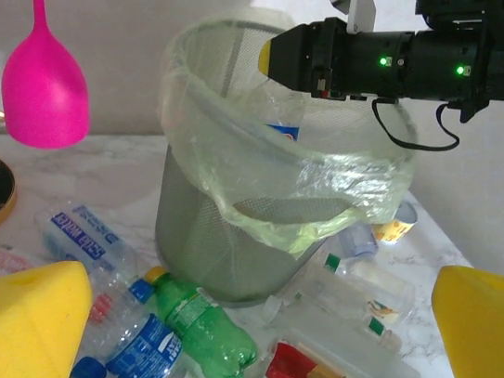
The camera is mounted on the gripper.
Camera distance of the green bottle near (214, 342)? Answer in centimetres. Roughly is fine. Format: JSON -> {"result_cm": 38}
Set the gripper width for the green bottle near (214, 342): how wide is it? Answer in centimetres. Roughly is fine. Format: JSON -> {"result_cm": 5}
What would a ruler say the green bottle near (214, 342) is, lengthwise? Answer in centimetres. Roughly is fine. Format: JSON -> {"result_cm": 16}
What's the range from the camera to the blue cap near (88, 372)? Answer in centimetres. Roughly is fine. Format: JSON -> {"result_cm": 34}
